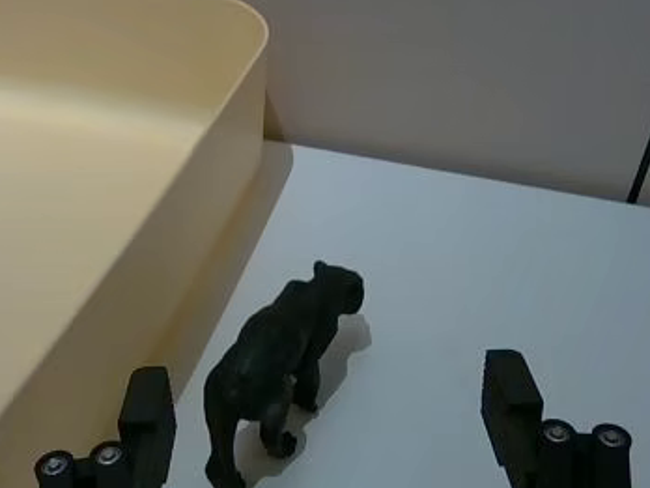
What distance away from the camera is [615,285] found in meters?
0.348

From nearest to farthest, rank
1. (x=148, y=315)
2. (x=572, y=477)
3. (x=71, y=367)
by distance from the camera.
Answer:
(x=572, y=477) → (x=71, y=367) → (x=148, y=315)

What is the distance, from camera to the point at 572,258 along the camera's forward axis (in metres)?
0.359

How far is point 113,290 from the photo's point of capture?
0.235 metres

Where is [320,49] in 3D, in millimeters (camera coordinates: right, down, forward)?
(-3, -103, 387)

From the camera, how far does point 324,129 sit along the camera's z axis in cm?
41.8

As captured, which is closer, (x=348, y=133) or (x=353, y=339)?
(x=353, y=339)

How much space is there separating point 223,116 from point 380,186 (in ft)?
0.379

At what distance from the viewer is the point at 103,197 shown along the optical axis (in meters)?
0.377

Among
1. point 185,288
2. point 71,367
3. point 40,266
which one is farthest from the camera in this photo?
point 40,266

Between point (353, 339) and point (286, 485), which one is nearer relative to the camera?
point (286, 485)

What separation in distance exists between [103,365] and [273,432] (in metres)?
0.065

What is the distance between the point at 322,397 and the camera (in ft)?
0.991

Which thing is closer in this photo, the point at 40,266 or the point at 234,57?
the point at 40,266

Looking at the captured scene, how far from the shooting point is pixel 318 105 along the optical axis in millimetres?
409

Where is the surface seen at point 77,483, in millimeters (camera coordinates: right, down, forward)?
(-50, 48, 147)

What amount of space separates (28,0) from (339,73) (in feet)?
0.567

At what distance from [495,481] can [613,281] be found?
12.3cm

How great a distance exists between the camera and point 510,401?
0.541 feet

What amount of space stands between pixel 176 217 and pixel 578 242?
204 mm

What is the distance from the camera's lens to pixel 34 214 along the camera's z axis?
0.366 meters

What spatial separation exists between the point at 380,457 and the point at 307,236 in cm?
11.9

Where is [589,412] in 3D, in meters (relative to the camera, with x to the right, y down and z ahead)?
(0.108, 0.069, 0.302)
